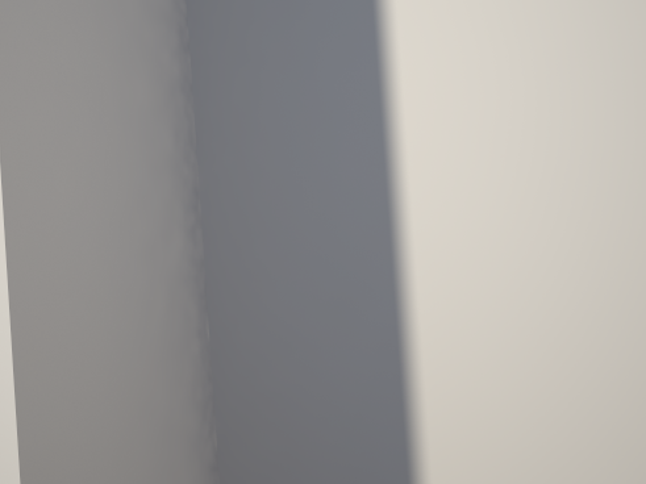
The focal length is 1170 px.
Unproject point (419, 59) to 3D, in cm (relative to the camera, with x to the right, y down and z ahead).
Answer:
(6, -11, 70)

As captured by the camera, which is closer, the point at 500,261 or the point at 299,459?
the point at 500,261

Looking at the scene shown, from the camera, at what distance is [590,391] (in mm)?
676

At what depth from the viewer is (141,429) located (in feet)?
2.24

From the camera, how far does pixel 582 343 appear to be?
0.68 m

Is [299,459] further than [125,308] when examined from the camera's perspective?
Yes

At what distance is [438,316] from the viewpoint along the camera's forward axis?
2.32 ft

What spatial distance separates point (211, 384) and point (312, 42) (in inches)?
9.1

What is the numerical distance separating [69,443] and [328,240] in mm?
210

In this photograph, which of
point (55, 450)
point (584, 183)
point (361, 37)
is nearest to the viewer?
point (55, 450)

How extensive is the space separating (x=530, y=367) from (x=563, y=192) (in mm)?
102

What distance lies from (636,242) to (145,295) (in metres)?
0.28

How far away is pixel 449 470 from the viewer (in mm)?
709

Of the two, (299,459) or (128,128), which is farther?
(299,459)

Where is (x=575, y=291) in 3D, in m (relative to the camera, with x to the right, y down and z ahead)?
(0.14, 0.03, 0.68)

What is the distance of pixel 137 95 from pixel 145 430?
20 centimetres

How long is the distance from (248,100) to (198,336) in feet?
0.51

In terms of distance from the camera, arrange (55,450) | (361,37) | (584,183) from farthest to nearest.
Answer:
(361,37) → (584,183) → (55,450)

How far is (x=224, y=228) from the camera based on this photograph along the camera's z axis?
0.76 metres

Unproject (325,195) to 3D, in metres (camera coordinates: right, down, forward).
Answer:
(0.00, -0.03, 0.73)

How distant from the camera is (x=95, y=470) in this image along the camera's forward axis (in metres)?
0.64

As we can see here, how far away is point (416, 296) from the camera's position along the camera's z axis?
0.71 metres

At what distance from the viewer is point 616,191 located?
0.66 meters
